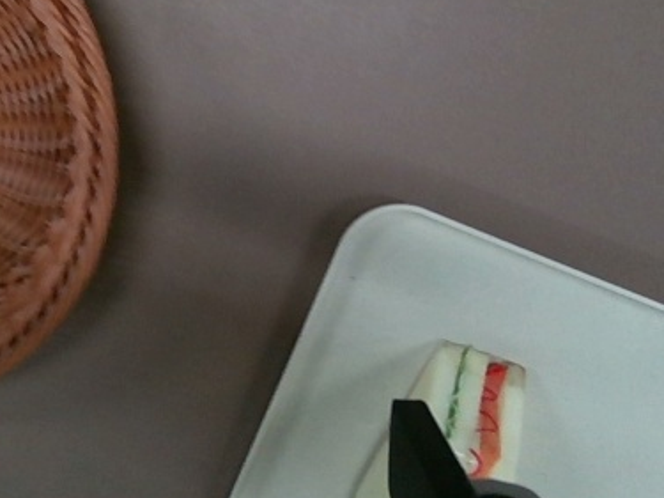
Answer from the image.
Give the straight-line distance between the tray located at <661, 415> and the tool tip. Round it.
About 13 in
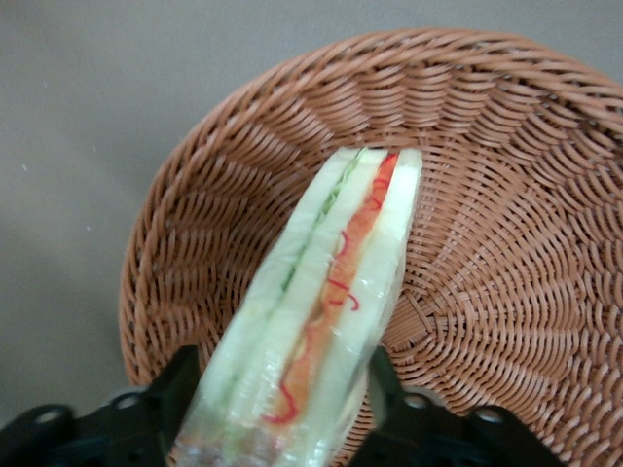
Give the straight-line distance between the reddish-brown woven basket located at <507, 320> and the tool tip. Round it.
About 5 in
